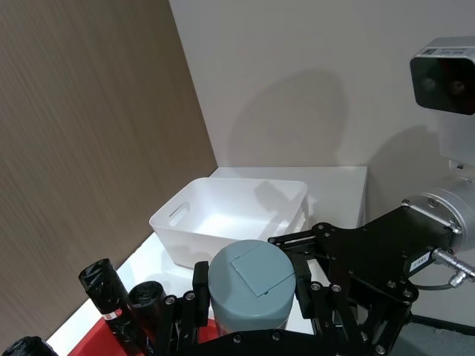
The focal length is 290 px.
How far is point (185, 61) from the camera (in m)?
0.853
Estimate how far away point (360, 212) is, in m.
0.682
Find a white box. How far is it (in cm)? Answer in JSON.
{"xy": [213, 213], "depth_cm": 75.5}
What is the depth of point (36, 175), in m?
0.522
